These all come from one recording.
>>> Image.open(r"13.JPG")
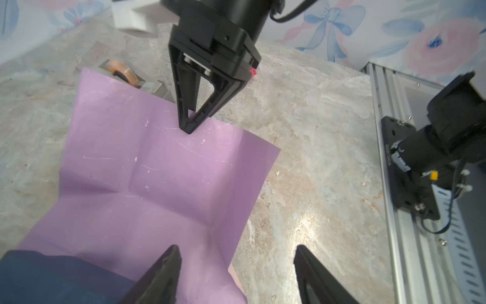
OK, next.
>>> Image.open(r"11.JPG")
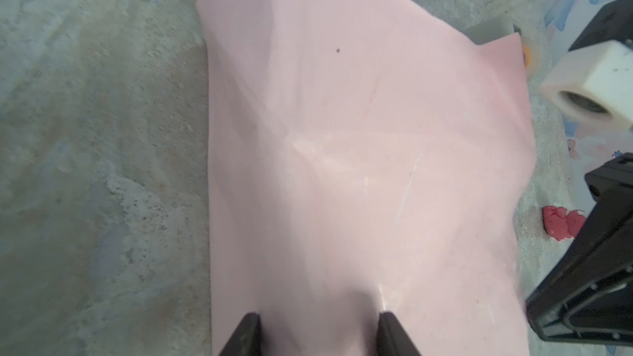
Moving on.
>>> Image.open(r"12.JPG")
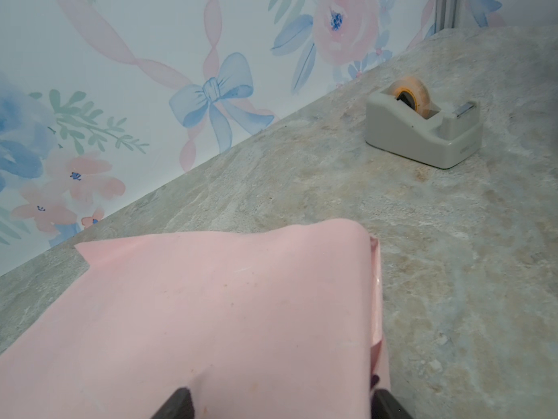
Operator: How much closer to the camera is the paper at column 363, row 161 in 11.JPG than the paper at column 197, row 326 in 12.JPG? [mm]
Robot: 31 millimetres
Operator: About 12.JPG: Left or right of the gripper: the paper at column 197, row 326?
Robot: left
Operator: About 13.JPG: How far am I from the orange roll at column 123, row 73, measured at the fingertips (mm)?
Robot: ~307 millimetres
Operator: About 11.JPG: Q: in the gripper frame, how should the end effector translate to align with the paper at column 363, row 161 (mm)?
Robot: right: 13 millimetres and up: 46 millimetres
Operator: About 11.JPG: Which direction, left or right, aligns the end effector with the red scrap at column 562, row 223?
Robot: right
